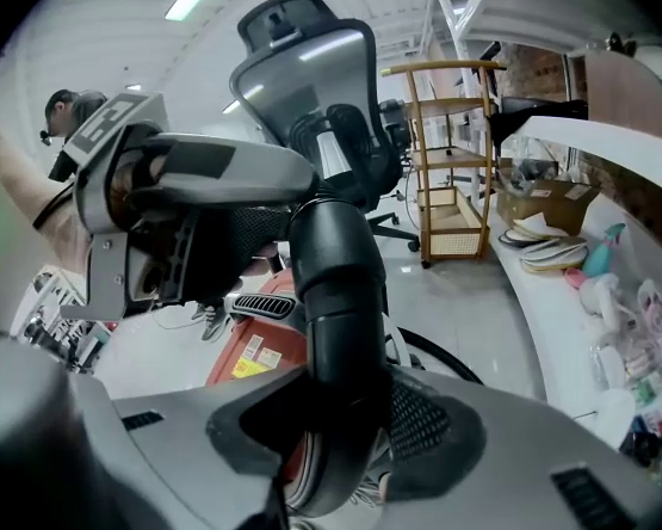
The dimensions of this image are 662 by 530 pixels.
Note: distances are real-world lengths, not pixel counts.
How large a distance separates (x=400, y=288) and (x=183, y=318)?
1632 millimetres

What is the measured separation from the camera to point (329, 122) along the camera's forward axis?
553mm

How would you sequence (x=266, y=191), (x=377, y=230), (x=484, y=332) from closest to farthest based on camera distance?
(x=266, y=191)
(x=484, y=332)
(x=377, y=230)

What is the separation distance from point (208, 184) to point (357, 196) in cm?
67.6

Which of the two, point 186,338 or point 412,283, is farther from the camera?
point 186,338

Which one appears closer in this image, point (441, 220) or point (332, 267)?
point (332, 267)

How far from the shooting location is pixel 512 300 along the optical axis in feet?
1.580

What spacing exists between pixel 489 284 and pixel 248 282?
1.443 metres

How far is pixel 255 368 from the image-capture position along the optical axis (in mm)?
177

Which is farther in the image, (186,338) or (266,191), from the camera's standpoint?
(186,338)

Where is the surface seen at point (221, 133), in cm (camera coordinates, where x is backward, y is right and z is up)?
(-351.3, -264.0, 315.2)

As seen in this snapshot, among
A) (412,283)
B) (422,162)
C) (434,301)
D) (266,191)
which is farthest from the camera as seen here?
(412,283)

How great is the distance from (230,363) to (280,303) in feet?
0.364

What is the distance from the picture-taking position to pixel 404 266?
0.858 metres

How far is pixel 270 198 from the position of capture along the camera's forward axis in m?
0.083

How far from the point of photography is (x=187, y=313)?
4.148 ft

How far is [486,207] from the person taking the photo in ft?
1.723

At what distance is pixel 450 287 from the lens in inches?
25.77

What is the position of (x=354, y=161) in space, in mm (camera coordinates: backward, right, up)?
(-612, 82, 378)

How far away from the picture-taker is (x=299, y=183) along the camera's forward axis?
84 mm

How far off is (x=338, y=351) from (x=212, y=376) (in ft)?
0.713

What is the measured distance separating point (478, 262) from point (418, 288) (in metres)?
0.329

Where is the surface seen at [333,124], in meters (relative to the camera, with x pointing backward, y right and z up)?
(-0.556, 0.000, 0.493)
